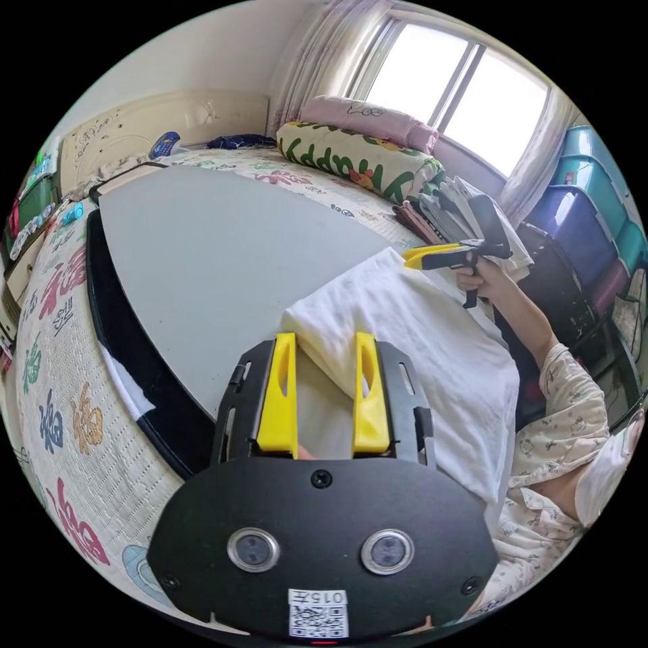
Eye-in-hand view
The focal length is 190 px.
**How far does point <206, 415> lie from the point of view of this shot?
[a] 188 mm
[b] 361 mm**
[a] 188 mm

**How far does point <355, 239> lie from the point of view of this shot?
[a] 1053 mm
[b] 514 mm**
[b] 514 mm

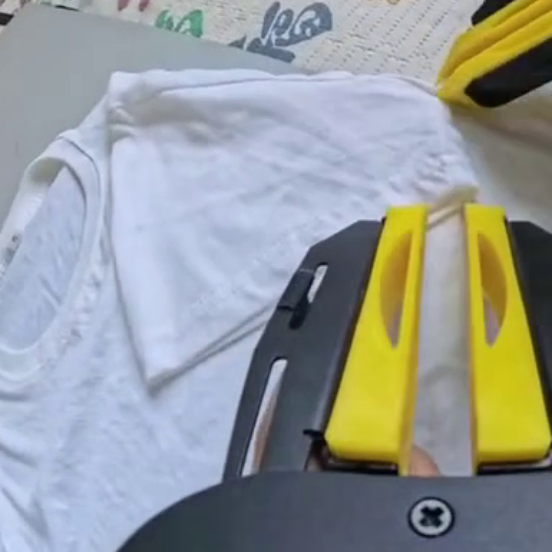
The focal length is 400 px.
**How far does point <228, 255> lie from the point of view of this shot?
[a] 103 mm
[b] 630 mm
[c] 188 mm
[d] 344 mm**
[d] 344 mm

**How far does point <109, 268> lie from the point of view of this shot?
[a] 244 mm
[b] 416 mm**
[b] 416 mm

